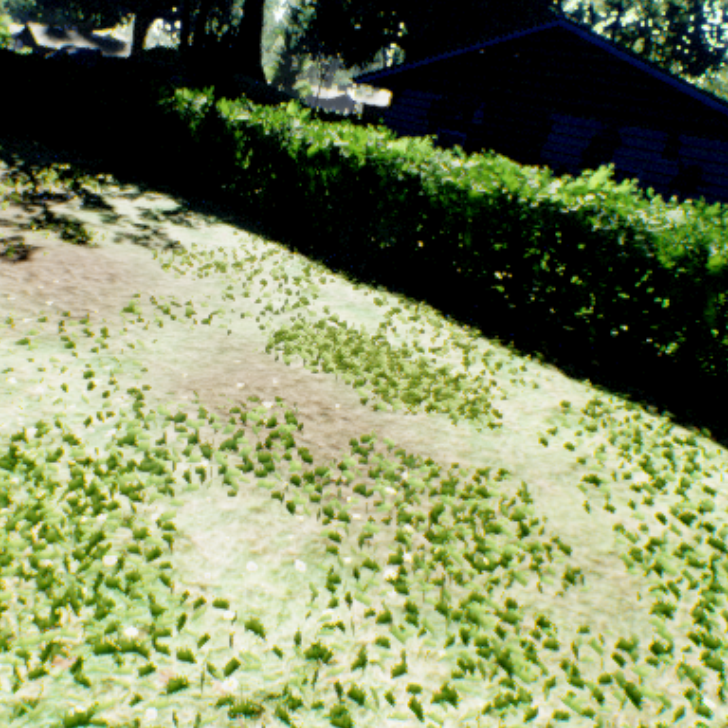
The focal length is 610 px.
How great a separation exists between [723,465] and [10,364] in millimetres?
7434

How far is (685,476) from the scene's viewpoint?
21.5 feet

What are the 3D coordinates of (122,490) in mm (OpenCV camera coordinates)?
(-1665, 858, 4026)

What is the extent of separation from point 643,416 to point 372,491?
4.49 metres

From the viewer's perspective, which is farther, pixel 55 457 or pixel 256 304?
pixel 256 304

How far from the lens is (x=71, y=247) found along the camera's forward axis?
8.66 metres

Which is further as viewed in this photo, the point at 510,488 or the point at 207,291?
the point at 207,291

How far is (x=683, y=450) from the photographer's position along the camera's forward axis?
23.6 feet

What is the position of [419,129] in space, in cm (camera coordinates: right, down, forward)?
(166, -740, 1904)

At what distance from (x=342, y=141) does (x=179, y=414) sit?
858 cm

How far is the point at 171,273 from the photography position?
8475mm

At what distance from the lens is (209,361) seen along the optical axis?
20.8 ft

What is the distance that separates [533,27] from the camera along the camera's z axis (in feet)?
52.4

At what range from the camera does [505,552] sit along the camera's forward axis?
450cm

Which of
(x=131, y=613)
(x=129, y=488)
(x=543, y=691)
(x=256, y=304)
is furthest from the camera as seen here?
(x=256, y=304)

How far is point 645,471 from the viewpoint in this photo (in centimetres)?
636

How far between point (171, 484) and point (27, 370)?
7.59 feet

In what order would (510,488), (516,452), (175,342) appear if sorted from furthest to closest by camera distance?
1. (175,342)
2. (516,452)
3. (510,488)

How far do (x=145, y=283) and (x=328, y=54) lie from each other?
195ft

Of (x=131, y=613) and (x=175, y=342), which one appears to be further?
(x=175, y=342)

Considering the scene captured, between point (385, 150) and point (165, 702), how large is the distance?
1082 cm

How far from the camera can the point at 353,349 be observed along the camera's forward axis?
7.36 metres

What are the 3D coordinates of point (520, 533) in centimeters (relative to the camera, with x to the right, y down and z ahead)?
(112, 124, 477)
